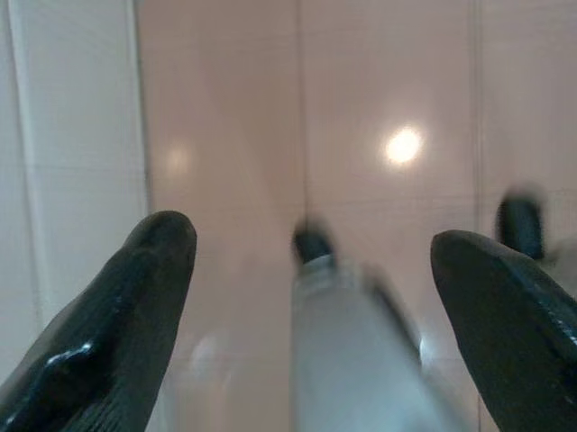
> the depth at the surface at (134, 256), in meters? No need to be exact.
0.07
> Please compare the surface at (315, 168) and the surface at (515, 419) and say which is nearer to the camera.
surface at (515, 419)
> In the actual world, the surface at (51, 260) is how far from the surface at (315, 168), in meters? No need to be exact.
0.41
> what is distance of the surface at (92, 44) to the camera
Report lengths in meters. No need to be exact.
0.54
